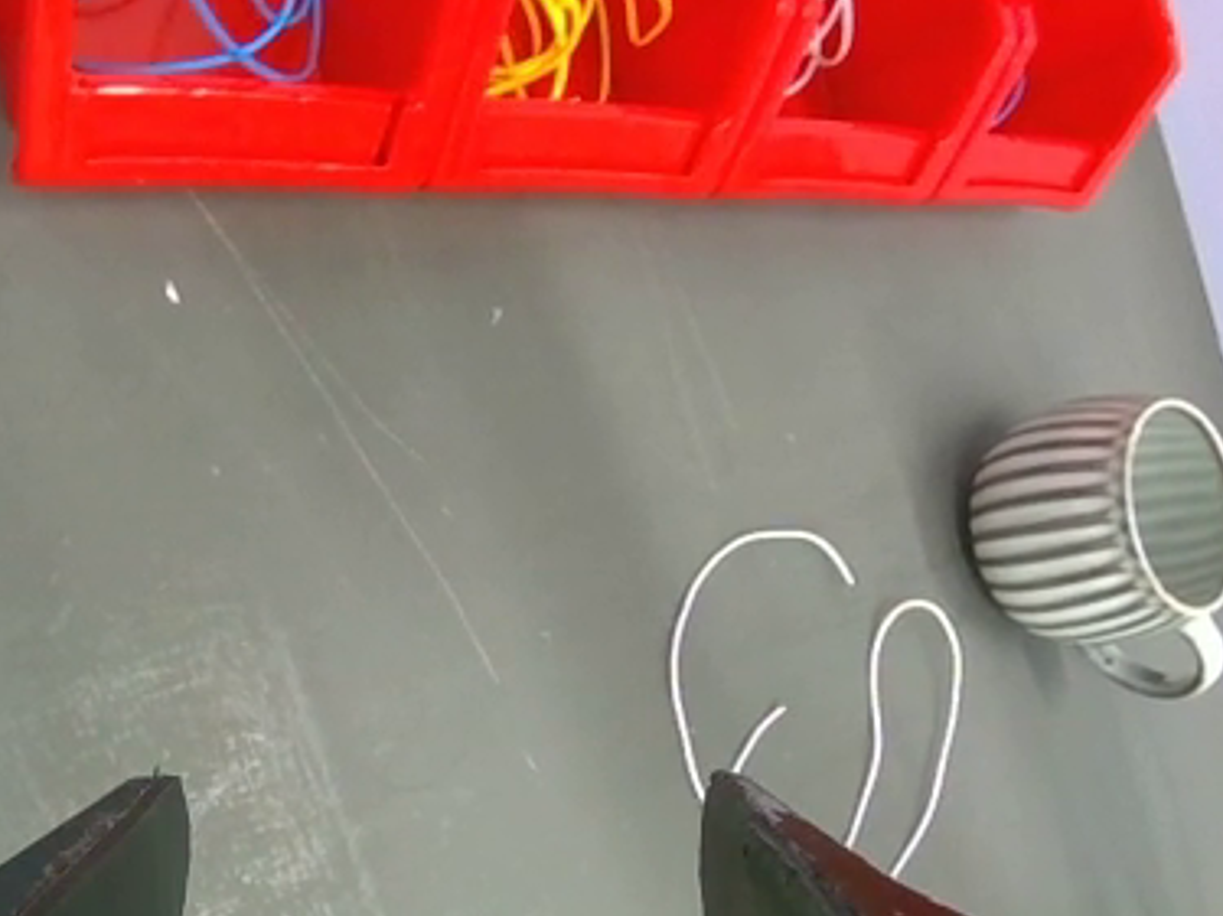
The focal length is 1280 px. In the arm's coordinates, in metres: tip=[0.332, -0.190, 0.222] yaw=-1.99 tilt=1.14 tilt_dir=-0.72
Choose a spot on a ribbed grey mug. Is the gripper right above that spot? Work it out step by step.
Ribbed grey mug: at (1110, 503)
Spot straight below the gripper: (11, 842)
Gap right in the picture: about 0.381 m
Gap up in the picture: about 0.129 m
Picture right, in the arm's axes = (cos(yaw), sin(yaw)) = (cos(-1.99), sin(-1.99)) = (-0.407, -0.913)
Picture up, in the arm's axes = (-sin(yaw), cos(yaw)) = (0.913, -0.407)
Move = gap right * picture right + gap up * picture up = 0.381 * (-0.407, -0.913) + 0.129 * (0.913, -0.407) = (-0.037, -0.400) m
Target = tip + move = (0.332, -0.190) + (-0.037, -0.400) = (0.295, -0.590) m
Distance to move = sqrt((-0.037)^2 + (-0.400)^2) = 0.402 m
Lined up (within 0.02 m)? 0.402 >= 0.02, so no
